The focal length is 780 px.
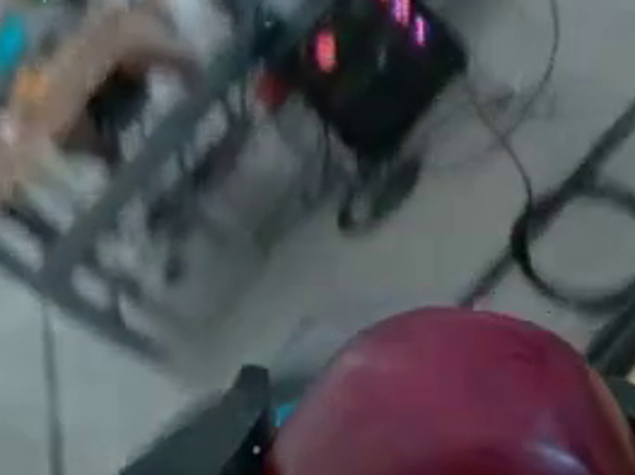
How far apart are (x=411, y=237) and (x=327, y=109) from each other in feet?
1.847

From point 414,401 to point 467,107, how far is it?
2372mm

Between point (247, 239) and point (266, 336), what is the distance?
59.2 cm

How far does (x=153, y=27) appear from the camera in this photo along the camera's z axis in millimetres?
2503

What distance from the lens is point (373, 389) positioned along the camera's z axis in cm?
8.3

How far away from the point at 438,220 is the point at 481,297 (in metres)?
0.365

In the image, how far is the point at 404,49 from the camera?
2.468 meters

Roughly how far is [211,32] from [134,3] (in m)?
0.382

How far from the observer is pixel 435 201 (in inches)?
85.84

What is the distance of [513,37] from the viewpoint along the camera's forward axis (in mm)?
2417

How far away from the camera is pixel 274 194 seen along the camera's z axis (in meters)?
2.936

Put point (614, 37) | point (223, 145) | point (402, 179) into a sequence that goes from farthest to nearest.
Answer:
point (223, 145)
point (402, 179)
point (614, 37)

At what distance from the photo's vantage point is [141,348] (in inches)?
113.71

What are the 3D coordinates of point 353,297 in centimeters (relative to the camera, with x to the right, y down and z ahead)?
(10.4, 17.0, 217.8)

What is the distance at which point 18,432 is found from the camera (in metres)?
3.120

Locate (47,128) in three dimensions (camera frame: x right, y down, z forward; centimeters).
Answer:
(-78.6, -31.5, 234.8)

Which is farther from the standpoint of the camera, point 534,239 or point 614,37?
point 614,37

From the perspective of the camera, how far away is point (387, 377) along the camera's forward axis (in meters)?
0.083

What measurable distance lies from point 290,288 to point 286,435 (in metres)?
2.368

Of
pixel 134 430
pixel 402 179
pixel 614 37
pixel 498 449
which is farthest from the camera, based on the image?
pixel 134 430

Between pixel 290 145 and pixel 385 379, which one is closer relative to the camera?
pixel 385 379

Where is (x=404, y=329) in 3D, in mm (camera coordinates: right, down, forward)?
(10, 11, 91)

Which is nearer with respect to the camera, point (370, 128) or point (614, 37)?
point (614, 37)
